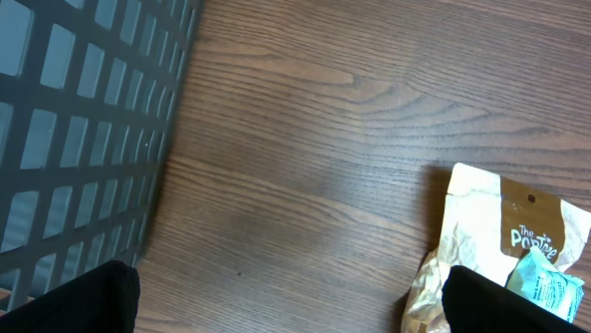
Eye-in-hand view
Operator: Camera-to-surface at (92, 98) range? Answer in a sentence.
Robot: It's roughly 16.8 centimetres from the lens.
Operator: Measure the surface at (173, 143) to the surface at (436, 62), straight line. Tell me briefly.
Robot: About 26.5 centimetres apart.
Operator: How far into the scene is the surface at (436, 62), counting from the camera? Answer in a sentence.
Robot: It's roughly 30.8 centimetres from the lens.
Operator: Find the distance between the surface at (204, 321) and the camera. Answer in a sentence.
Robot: The camera is 32.3 centimetres from the surface at (204, 321).
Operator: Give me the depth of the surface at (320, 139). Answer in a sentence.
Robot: It's roughly 31.4 centimetres from the lens.
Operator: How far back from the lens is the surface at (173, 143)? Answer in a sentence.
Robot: The surface at (173, 143) sits about 32.0 centimetres away.
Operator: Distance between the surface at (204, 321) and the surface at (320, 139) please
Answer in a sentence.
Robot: I get 21.6 centimetres.
